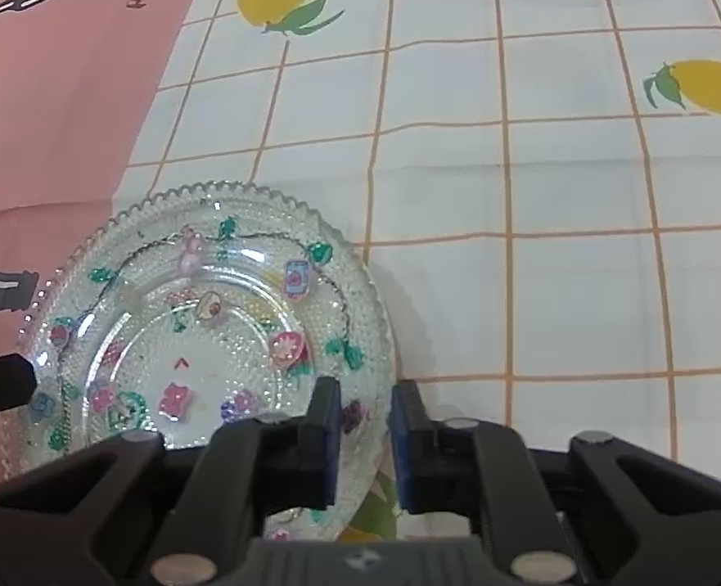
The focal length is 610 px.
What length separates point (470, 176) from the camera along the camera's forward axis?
0.693ft

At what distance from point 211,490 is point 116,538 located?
0.047 ft

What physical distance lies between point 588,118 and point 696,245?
0.063 meters

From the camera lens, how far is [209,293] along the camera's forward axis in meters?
0.195

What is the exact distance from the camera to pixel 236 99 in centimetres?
26.3

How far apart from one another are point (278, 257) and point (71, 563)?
13.8cm

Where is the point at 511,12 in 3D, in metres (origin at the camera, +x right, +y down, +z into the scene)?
(0.065, -0.120, 0.239)

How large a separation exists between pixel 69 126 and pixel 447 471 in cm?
28.7

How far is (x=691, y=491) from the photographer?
0.070m

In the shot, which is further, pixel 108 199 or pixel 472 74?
pixel 108 199

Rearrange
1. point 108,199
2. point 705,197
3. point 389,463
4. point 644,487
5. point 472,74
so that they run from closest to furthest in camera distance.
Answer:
point 644,487, point 389,463, point 705,197, point 472,74, point 108,199

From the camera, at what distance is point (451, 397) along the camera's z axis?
0.594 ft

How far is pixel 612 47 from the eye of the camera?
21.6cm

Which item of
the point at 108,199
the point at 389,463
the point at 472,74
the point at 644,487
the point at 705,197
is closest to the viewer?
the point at 644,487

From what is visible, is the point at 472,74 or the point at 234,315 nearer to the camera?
the point at 234,315

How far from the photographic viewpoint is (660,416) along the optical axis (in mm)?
160

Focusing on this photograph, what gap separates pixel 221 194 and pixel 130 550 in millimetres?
149

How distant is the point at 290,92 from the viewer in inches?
10.02

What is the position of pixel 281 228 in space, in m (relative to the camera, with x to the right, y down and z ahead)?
(-0.025, -0.020, 0.190)

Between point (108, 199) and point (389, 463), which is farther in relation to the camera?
point (108, 199)

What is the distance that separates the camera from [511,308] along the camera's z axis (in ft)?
0.615

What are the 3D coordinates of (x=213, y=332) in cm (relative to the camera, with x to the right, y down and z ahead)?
(-4.6, 1.3, 19.1)

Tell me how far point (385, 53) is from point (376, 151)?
0.053 meters
